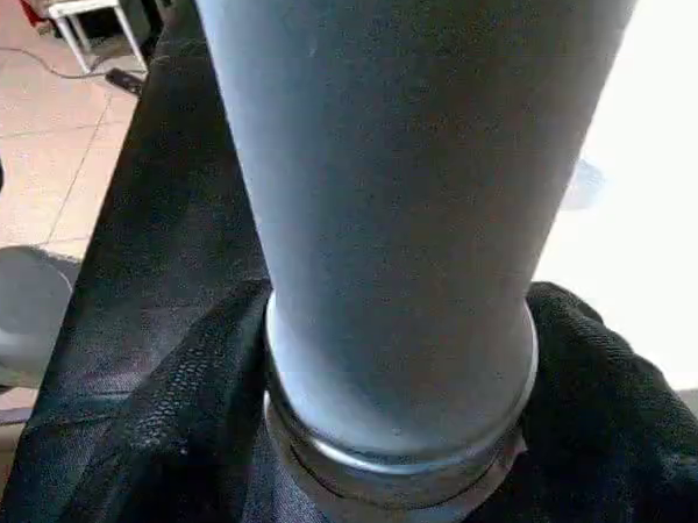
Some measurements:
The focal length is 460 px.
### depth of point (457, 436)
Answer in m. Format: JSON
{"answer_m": 0.078}

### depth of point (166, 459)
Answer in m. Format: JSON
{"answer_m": 0.060}

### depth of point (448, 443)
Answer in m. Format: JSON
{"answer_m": 0.079}

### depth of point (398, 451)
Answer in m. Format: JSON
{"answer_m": 0.079}

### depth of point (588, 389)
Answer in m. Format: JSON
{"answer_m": 0.072}

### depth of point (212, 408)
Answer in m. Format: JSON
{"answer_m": 0.068}

